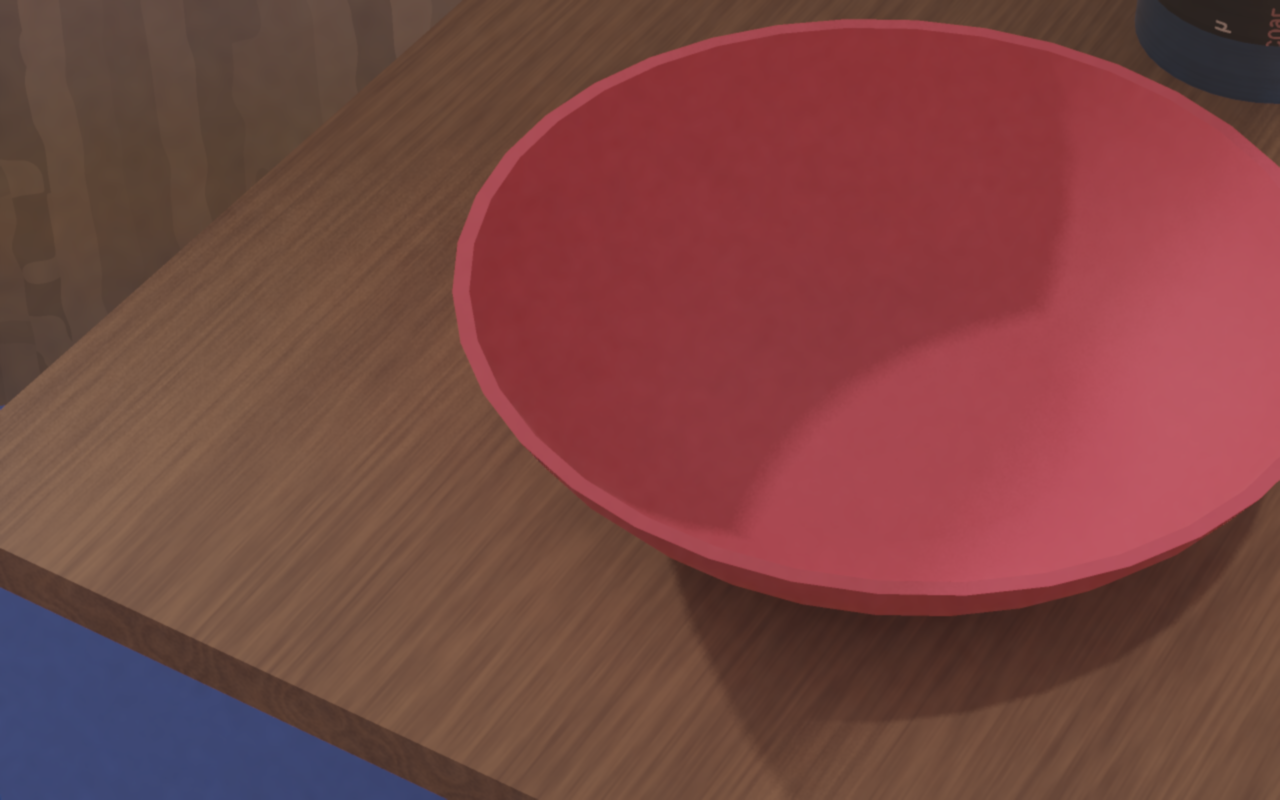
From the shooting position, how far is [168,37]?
1072 mm

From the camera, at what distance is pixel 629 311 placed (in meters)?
0.553

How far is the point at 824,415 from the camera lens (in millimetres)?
540

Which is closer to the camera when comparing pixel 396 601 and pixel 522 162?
pixel 396 601

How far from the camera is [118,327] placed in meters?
0.565

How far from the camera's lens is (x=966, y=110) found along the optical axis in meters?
0.576

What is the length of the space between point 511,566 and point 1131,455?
116 mm

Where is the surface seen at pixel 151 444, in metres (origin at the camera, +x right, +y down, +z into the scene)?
(-0.092, 0.008, 0.540)

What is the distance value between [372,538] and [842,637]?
8.7 centimetres

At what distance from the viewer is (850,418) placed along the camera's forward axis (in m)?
0.540

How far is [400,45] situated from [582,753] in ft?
2.123

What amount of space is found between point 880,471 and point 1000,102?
3.55 inches

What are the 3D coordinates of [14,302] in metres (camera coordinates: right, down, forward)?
(-0.248, -0.039, 1.140)

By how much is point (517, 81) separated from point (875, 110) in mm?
89

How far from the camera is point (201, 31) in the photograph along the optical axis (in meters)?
1.073

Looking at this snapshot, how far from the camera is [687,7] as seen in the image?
64.7cm

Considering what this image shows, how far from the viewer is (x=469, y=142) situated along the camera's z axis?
2.000 feet

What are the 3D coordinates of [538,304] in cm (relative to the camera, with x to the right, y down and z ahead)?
(-1.9, -1.8, 53.7)

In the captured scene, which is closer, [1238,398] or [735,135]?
[1238,398]

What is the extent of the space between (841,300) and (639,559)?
7.9 centimetres
